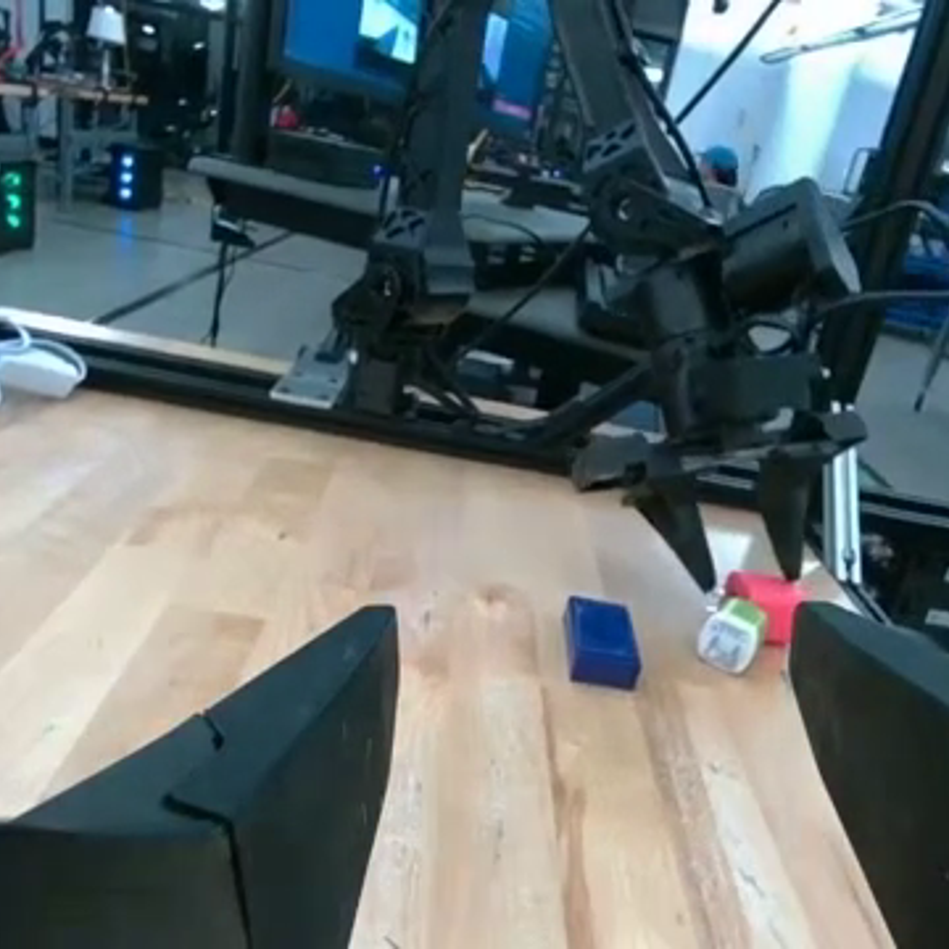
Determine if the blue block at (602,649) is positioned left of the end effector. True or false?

False

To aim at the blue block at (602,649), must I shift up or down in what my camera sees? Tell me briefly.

Shift down, then it points at the blue block at (602,649).

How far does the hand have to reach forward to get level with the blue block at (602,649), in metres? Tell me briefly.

Around 0.280 meters forward.

